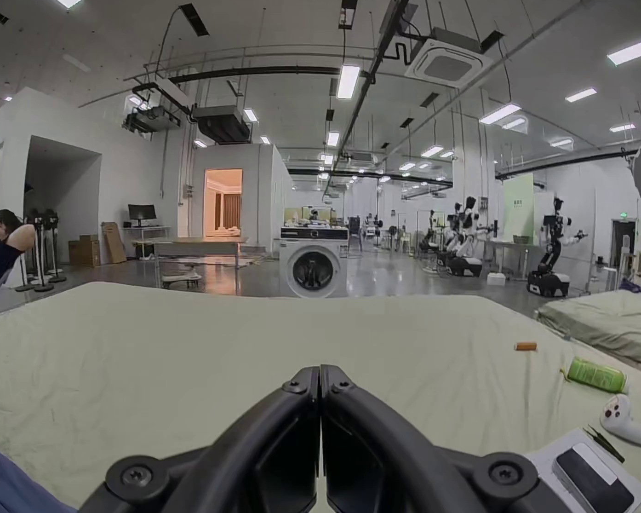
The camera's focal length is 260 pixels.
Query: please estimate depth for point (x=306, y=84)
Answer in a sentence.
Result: Point (x=306, y=84) sits 6.7 m from the camera.
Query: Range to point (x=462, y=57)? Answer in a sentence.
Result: The range from the camera to point (x=462, y=57) is 2.5 m.
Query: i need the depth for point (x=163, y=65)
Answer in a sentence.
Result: The distance from the camera to point (x=163, y=65) is 4.8 m.
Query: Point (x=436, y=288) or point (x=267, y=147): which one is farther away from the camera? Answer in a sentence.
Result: Of point (x=436, y=288) and point (x=267, y=147), the one sitting further away is point (x=267, y=147).
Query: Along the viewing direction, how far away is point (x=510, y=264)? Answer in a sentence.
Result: Point (x=510, y=264) appears at a camera distance of 5.0 m.
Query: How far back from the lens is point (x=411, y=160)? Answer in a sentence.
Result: From the viewpoint of this photo, point (x=411, y=160) is 7.9 m away.
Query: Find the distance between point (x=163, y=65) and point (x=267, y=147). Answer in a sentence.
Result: A straight line from point (x=163, y=65) to point (x=267, y=147) would be 3.8 m long.
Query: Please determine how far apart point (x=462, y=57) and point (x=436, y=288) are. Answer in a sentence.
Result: Between point (x=462, y=57) and point (x=436, y=288), the distance is 3.4 m.
